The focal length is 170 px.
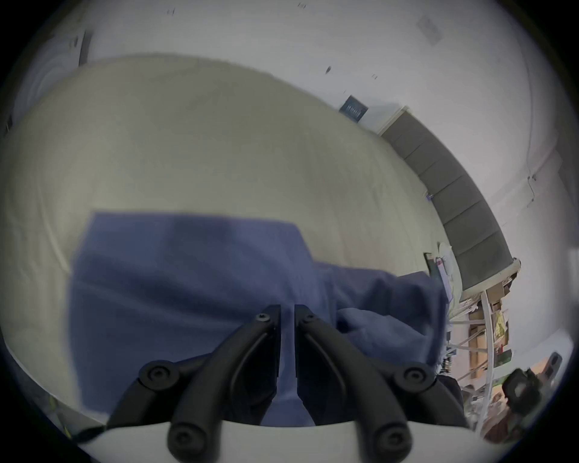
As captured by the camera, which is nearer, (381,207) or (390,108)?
(381,207)

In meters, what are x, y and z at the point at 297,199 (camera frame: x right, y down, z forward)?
(0.009, -0.042, 0.217)

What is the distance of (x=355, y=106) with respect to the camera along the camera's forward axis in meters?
0.90

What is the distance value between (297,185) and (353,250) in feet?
0.39

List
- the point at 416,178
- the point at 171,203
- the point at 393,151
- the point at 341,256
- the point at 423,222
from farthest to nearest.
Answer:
the point at 393,151, the point at 416,178, the point at 423,222, the point at 341,256, the point at 171,203

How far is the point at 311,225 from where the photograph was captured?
208mm

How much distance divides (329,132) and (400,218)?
0.991ft

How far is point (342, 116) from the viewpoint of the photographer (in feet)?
2.22

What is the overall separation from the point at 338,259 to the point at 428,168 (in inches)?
36.62

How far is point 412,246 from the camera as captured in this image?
0.36 metres

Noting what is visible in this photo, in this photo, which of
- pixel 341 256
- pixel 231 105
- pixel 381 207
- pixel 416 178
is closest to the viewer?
pixel 341 256

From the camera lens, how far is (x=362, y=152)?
0.49 m

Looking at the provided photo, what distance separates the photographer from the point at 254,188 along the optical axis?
0.19 m

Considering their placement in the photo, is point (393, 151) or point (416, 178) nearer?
point (416, 178)

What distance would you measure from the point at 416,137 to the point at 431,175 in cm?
29.0

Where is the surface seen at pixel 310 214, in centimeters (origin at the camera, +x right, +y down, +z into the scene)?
(2.6, -2.2, 21.6)

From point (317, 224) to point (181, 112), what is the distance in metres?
0.27

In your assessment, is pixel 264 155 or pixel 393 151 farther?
pixel 393 151

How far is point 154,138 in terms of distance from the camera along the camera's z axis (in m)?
0.15

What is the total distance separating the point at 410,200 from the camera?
52.0cm

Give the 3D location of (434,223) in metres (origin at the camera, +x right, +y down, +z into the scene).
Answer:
(0.628, -0.038, 0.575)

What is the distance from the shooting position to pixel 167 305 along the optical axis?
0.11 m
